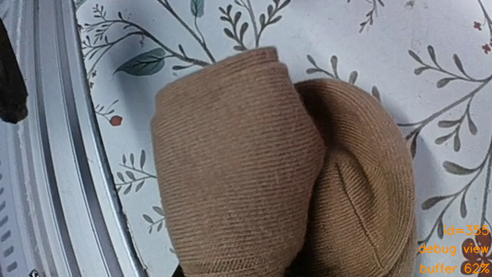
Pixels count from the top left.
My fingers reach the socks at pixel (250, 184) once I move 3 millimeters to the right, 41 millimeters up and 5 millimeters back.
